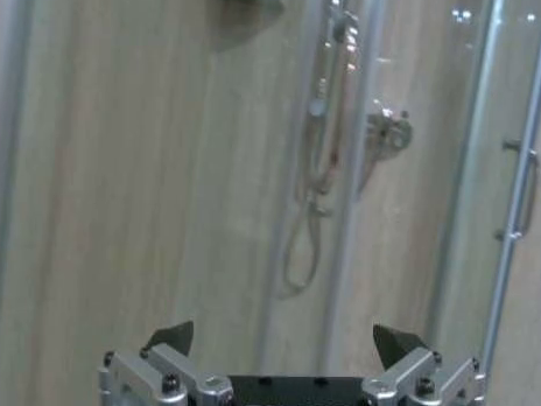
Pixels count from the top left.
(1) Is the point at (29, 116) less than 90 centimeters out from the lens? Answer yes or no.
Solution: yes
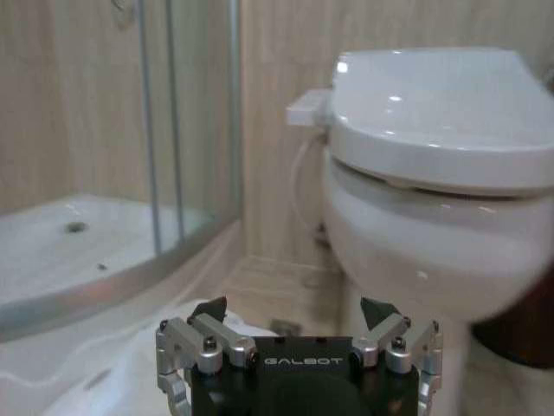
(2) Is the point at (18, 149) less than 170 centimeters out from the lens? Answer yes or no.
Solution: yes
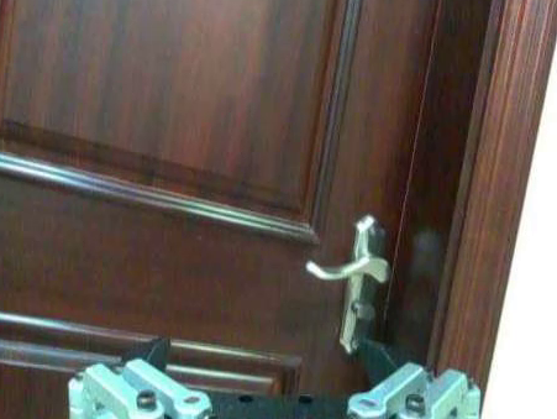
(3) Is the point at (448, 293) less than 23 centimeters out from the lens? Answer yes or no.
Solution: no
